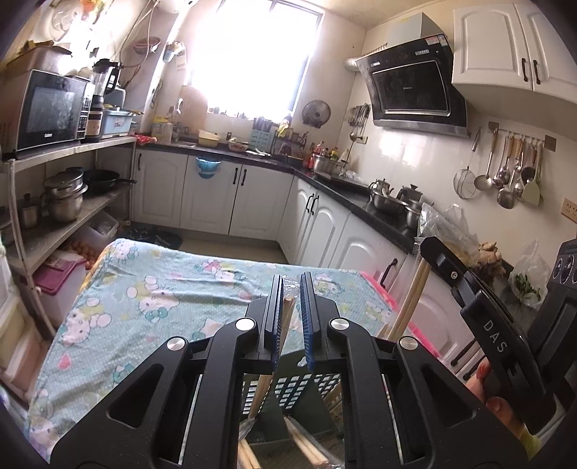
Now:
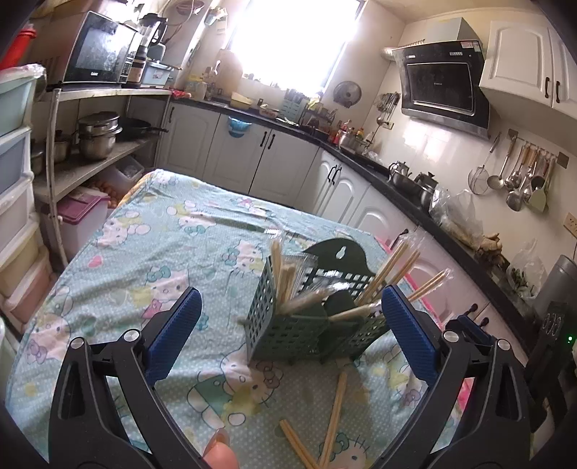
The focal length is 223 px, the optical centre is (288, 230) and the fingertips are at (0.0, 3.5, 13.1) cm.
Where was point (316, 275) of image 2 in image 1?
[278, 384]
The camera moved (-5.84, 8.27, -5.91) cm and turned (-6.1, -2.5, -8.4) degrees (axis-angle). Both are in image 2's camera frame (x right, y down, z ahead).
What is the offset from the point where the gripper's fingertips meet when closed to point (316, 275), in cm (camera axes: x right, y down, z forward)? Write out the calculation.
Match in image 1: (278, 384)
Lens distortion: too large to triangulate
Depth by eye ≈ 27.5 cm
Right of the camera ≈ 3.5 cm
Down from the camera ≈ 5.7 cm
From the fingertips = (right, down, depth) − fingertips = (3.5, 5.7, 27.5) − (0.0, 3.5, 13.1) = (3.5, 2.2, 14.4) cm
Between the fingers? no
